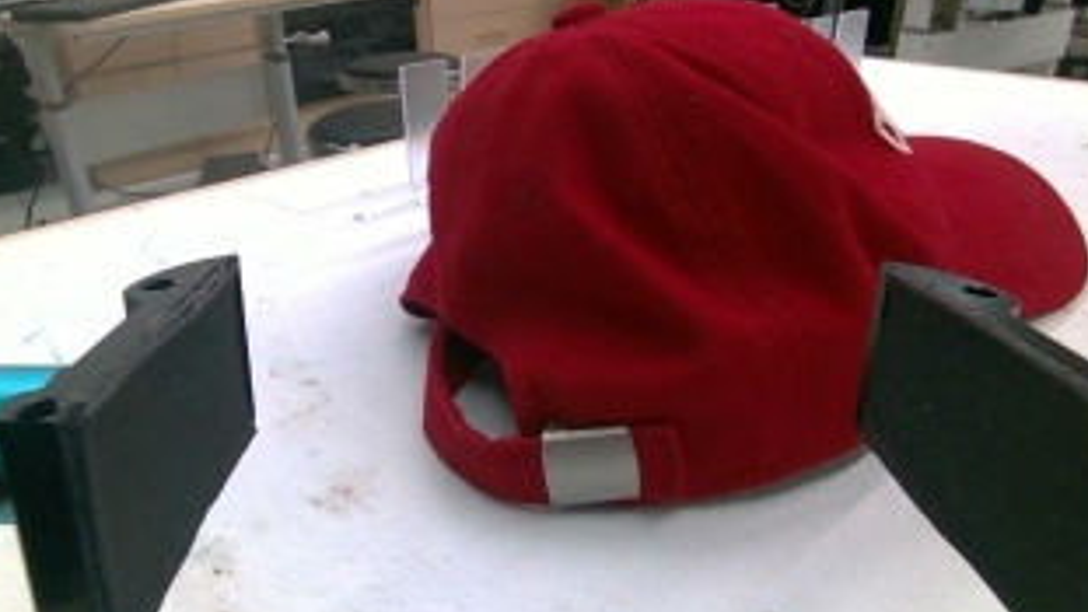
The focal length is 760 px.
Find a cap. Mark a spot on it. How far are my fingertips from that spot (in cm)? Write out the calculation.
Where the fingertips would meet: pixel (544, 312), depth ≈ 11.4 cm
Cap: pixel (715, 225), depth ≈ 18.6 cm
Forward = object depth − fingertip depth = 18.6 − 11.4 = 7.2 cm
Right of the fingertips ≈ 4.8 cm
Down from the fingertips ≈ -1.7 cm
Total distance = √(forward² + right² + down²) = √(7.2² + 4.8² + (-1.7)²) = 8.8 cm
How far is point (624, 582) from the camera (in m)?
0.168
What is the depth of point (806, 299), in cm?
18.3
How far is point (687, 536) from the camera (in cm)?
17.8
